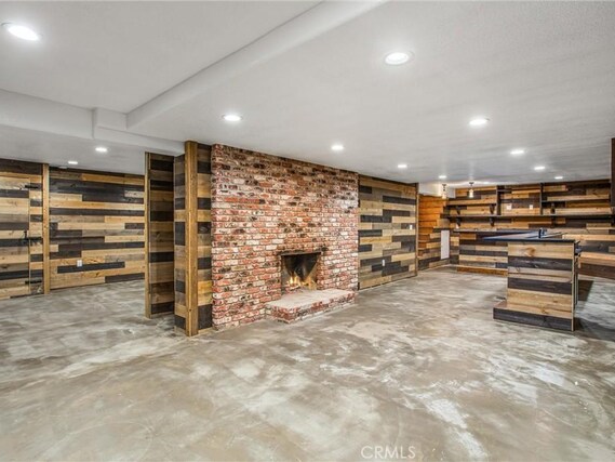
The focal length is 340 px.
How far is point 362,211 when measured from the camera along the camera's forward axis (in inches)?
267

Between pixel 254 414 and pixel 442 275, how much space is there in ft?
23.7

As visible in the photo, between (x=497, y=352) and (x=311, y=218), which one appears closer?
(x=497, y=352)

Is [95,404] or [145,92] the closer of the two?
[95,404]

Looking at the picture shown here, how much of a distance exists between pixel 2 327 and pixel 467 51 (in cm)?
565

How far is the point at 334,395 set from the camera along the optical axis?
2.59 meters

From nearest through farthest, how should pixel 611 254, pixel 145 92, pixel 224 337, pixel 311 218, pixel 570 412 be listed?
1. pixel 570 412
2. pixel 145 92
3. pixel 224 337
4. pixel 311 218
5. pixel 611 254

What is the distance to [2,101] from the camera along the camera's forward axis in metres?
3.07

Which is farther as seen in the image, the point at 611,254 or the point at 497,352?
the point at 611,254

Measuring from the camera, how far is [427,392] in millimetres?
2627

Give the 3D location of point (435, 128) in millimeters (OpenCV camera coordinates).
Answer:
(1336, -1076, 3555)

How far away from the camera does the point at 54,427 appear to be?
2.21m

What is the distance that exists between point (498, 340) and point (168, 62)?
417 centimetres

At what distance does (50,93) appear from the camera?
3.08 meters

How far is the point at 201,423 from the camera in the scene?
88.3 inches

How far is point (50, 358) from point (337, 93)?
11.9ft

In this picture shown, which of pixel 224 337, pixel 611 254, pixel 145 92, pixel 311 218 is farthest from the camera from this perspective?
pixel 611 254

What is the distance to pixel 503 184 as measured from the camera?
8.83m

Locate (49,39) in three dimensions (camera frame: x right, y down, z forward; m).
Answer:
(-1.60, -1.18, 2.13)

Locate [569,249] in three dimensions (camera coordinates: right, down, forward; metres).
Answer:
(3.19, 0.22, 4.12)

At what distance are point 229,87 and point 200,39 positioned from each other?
405mm

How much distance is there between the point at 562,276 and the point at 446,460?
11.0ft

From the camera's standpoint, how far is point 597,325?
432 cm
